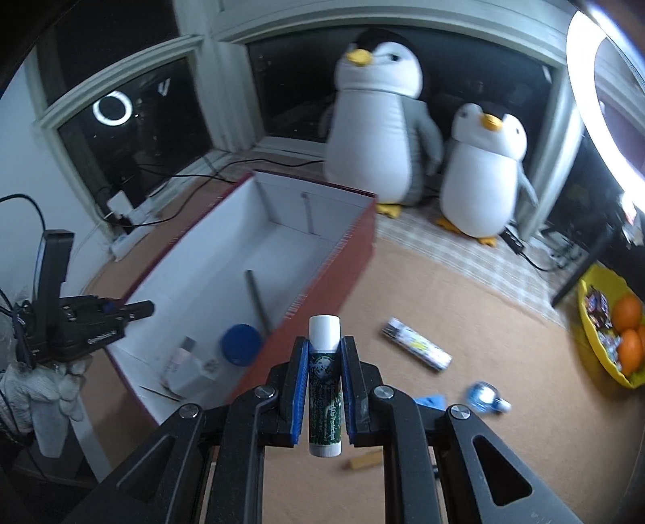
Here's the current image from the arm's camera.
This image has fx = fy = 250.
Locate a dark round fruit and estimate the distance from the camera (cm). I can't see the dark round fruit here.
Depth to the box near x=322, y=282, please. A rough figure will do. 21 centimetres
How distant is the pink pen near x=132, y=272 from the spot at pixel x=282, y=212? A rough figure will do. I'd need a view that shows the pink pen, and this one doesn't.
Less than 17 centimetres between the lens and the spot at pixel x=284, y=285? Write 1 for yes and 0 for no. 0
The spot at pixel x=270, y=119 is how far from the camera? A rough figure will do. 57 centimetres
